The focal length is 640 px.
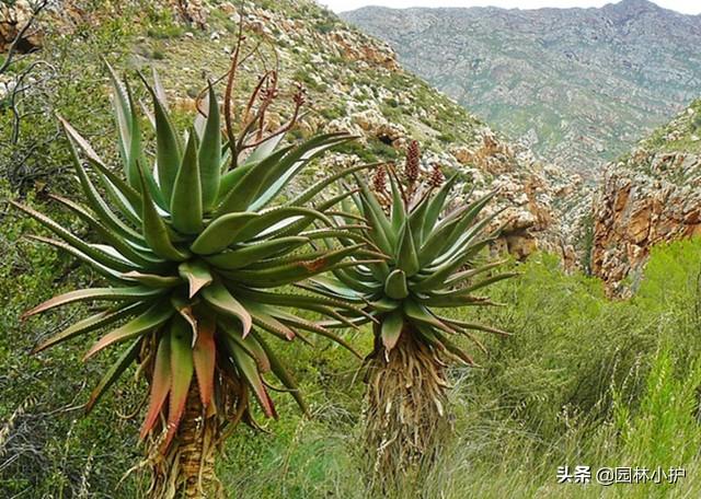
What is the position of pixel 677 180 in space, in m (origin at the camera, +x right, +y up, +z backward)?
(15.43, 3.28, -30.30)

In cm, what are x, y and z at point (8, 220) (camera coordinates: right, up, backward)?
(-235, 20, -441)

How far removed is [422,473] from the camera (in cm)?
399

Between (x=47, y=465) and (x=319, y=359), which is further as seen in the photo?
(x=319, y=359)

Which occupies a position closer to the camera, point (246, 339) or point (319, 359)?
point (246, 339)

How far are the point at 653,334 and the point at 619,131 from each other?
76349 mm

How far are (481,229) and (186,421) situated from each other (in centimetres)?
274

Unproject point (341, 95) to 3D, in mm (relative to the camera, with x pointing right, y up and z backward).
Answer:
(-453, 7493, -31250)

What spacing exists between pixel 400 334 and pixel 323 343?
278 centimetres

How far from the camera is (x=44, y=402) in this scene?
3.91m

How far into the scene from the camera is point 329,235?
276cm

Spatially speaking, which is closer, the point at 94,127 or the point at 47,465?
the point at 47,465

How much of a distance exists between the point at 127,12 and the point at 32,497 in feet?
20.3

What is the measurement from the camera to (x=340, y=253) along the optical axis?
2670mm

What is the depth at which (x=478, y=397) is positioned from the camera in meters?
5.96

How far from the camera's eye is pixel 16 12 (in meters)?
15.6

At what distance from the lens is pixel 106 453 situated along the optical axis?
3889 millimetres

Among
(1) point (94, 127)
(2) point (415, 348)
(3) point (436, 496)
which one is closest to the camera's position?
(3) point (436, 496)

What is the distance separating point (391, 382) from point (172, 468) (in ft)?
5.82

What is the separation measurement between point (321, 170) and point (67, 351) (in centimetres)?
1512

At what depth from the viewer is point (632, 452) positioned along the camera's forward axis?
3.56 meters

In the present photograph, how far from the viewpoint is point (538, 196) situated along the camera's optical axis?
3819 centimetres

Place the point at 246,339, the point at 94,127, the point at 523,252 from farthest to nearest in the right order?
the point at 523,252 → the point at 94,127 → the point at 246,339
